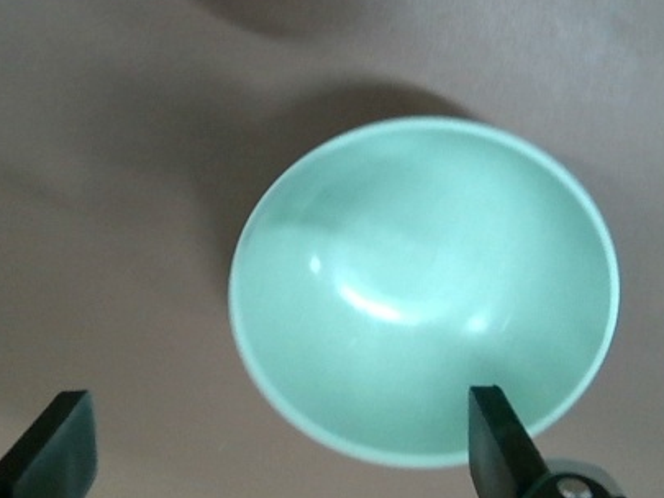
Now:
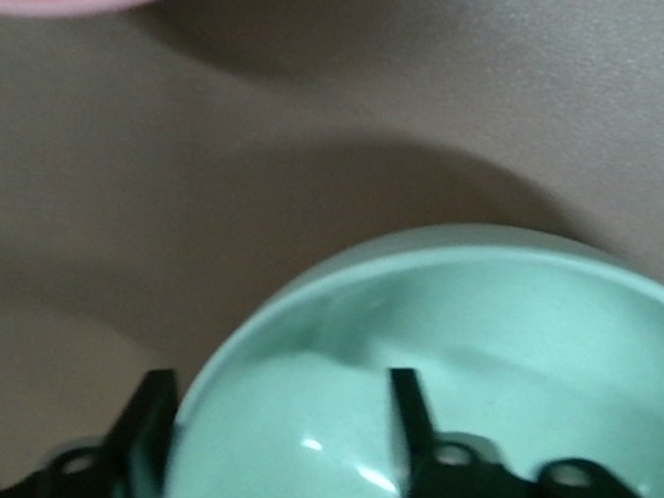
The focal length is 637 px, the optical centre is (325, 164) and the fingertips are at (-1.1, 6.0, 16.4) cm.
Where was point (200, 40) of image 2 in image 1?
[242, 14]
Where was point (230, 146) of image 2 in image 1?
[258, 82]
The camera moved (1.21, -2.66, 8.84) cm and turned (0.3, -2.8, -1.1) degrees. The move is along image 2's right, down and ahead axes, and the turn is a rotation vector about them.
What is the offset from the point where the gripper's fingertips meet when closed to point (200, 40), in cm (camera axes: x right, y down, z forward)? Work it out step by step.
In image 1: (242, 14)
Lens distortion: small
Corrected for the turn = (242, 14) rotated by (-0.3, 2.8, 1.1) degrees = (276, 17)
Parallax in x = 276 − 200 = 76 px
Pixels from centre = 276 − 325 = -49 px
Depth = (focal length × move right − pixels from centre × move ahead) / parallax = (637 × 1.21 − (-49) × 8.84) / 76 = (770.77 − (-433.16)) / 76 = 1203.93 / 76 = 15.8 cm
Right of the camera = (x − centre x) × depth / focal length = (200 − 325) × 15.8 / 637 = -3.1 cm
Down from the camera = (y − centre y) × depth / focal length = (40 − 164) × 15.8 / 637 = -3.1 cm
From the fingertips = (right, down, depth) − fingertips = (-3.1, -3.1, 15.8) − (-1.1, 6.0, 16.4) = (-2.0, -9.1, -0.6) cm
If I closed now, would that point be between the fingertips? no
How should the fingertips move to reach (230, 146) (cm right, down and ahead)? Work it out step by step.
In image 1: (258, 82)
Lens distortion: small
Corrected for the turn = (258, 82) rotated by (-0.3, 2.8, 1.1) degrees = (291, 85)
Parallax in x = 291 − 230 = 61 px
Pixels from centre = 291 − 325 = -34 px
Depth = (focal length × move right − pixels from centre × move ahead) / parallax = (637 × 1.21 − (-34) × 8.84) / 61 = (770.77 − (-300.56)) / 61 = 1071.33 / 61 = 17.6 cm
Right of the camera = (x − centre x) × depth / focal length = (230 − 325) × 17.6 / 637 = -2.6 cm
Down from the camera = (y − centre y) × depth / focal length = (146 − 164) × 17.6 / 637 = -0.5 cm
From the fingertips = (right, down, depth) − fingertips = (-2.6, -0.5, 17.6) − (-1.1, 6.0, 16.4) = (-1.5, -6.5, 1.2) cm
If I closed now, would that point be between the fingertips? no
